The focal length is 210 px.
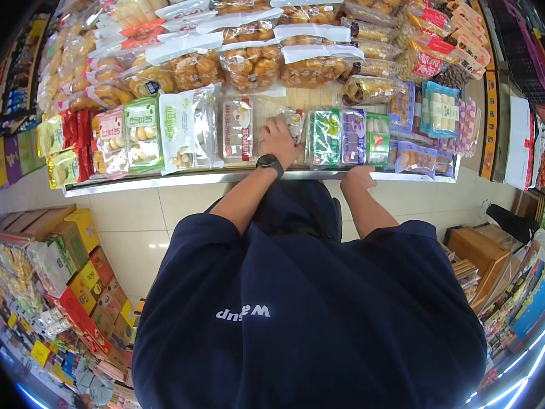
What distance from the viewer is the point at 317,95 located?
1.770 ft

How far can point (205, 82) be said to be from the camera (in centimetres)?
45.1

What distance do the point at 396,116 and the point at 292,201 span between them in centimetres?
43.1

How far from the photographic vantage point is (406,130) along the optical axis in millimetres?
537

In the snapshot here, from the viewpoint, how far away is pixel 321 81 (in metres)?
0.467

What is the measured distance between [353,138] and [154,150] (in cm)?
52.1

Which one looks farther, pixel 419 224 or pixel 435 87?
pixel 435 87

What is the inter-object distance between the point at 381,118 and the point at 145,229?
1.690 metres

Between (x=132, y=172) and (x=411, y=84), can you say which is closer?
(x=132, y=172)

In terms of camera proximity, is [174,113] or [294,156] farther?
[294,156]

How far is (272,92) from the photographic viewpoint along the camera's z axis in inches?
20.80

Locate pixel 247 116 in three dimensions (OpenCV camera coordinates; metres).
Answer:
(-0.067, -0.228, 0.504)

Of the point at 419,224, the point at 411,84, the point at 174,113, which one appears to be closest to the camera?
the point at 419,224

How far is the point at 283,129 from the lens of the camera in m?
0.519

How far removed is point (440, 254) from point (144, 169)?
2.077ft

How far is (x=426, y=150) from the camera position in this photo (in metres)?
0.509

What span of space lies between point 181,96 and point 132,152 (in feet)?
0.573

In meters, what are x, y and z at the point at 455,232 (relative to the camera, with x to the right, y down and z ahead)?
(1.956, 0.285, 1.580)

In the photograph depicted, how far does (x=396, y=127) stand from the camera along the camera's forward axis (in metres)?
0.535

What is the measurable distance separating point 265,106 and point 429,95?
519 millimetres

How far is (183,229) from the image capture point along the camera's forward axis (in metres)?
0.323

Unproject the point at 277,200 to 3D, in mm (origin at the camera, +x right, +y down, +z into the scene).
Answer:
(12, -7, 441)

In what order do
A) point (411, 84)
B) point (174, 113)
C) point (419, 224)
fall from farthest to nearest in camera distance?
point (411, 84), point (174, 113), point (419, 224)
